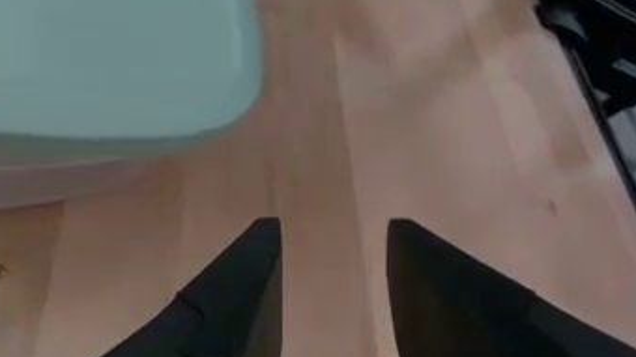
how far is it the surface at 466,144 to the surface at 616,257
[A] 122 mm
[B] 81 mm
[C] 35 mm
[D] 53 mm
A
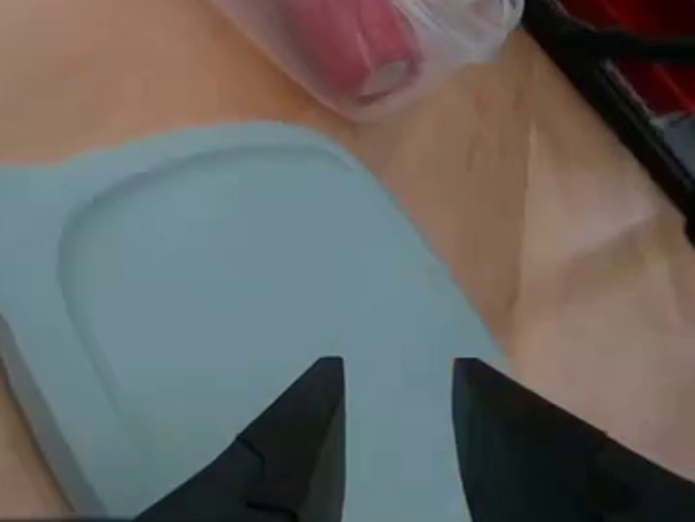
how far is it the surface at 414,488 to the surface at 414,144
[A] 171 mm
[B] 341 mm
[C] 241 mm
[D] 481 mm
A
